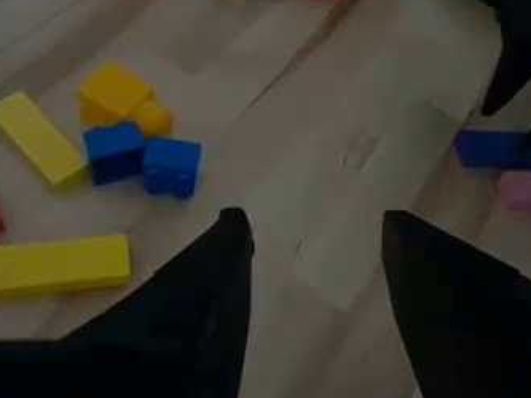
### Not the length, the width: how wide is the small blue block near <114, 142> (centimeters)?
3.1 cm

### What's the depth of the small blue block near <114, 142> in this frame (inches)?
11.9 in

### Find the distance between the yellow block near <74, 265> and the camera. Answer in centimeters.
27.4 cm

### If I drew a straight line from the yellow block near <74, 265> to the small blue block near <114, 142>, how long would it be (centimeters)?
7.2 cm

